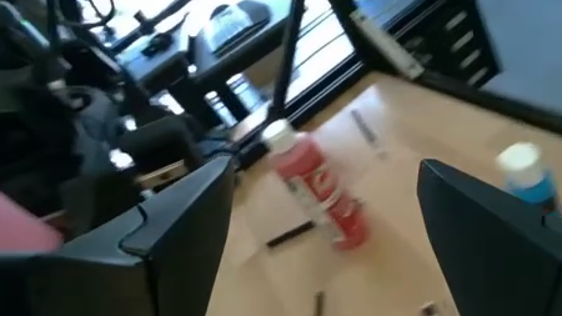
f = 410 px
(1) Claim one: the blue bottle at pixel <523, 174> sits left of the red bottle at pixel <314, 182>. Claim two: the blue bottle at pixel <523, 174> sits right of the red bottle at pixel <314, 182>. Which claim is true, the first claim or the second claim?
Solution: the second claim
(2) To approach the red bottle at pixel <314, 182> from the side away from the blue bottle at pixel <523, 174>, do I come in from the right or left, in the camera view?
Solution: left
